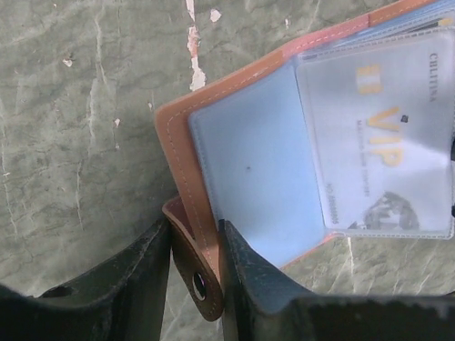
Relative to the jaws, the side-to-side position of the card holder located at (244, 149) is 1.3 centimeters to the right.
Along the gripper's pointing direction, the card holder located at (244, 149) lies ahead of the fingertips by 1.8 centimeters.
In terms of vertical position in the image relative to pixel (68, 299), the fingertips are further up.
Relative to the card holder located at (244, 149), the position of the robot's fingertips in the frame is lower.
